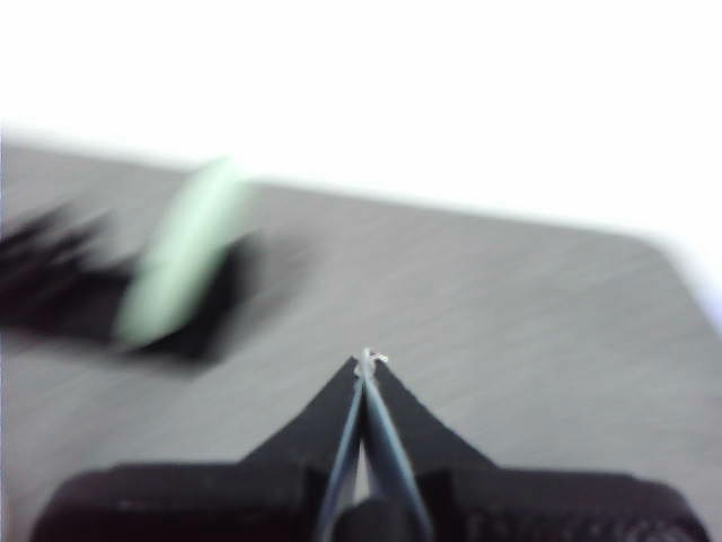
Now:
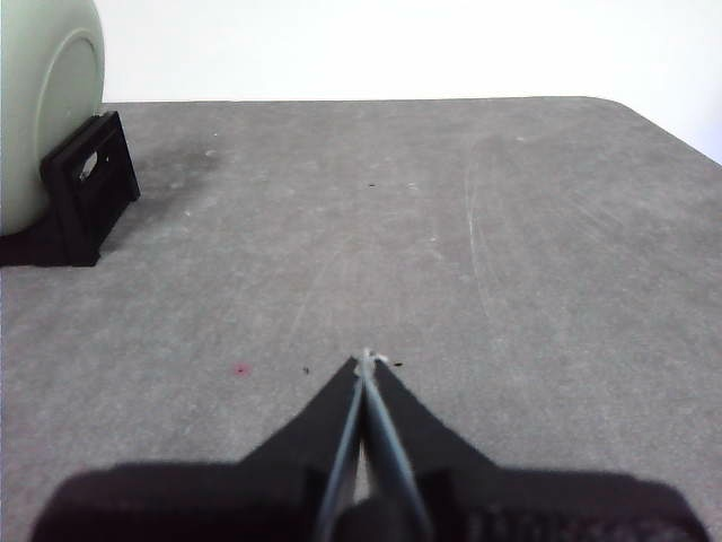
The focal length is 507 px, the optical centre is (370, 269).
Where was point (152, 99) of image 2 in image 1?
[269, 172]
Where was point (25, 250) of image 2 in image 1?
[172, 347]
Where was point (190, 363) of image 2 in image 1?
hidden
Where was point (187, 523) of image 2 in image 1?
on the gripper
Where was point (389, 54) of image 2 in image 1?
[480, 172]
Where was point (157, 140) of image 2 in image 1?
[271, 225]
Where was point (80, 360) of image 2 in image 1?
hidden
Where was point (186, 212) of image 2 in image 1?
[290, 321]
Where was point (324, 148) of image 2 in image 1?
[408, 262]
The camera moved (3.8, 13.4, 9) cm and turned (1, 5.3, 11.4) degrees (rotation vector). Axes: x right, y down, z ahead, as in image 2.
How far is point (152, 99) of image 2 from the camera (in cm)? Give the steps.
In image 1: (269, 172)
Lens distortion: small
Corrected for the turn = (269, 172) rotated by (-1, -5.3, -11.4) degrees = (203, 206)
Parallax in y = 206 - 99 = 107 px
Pixels from centre = 206 - 269 = -63 px
Depth = (focal length × move down - pixels from centre × move ahead) / parallax = (507 × 13.4 - (-63) × 9) / 107 = (6793.8 - (-567)) / 107 = 7360.8 / 107 = 68.8 cm
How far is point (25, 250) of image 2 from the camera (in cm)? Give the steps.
In image 1: (172, 347)
Lens distortion: small
Corrected for the turn = (172, 347) rotated by (-1, -5.3, -11.4) degrees = (137, 403)
Parallax in y = 403 - 250 = 153 px
Pixels from centre = 403 - 269 = 134 px
Depth = (focal length × move down - pixels from centre × move ahead) / parallax = (507 × 13.4 - 134 × 9) / 153 = (6793.8 - 1206) / 153 = 5587.8 / 153 = 36.5 cm
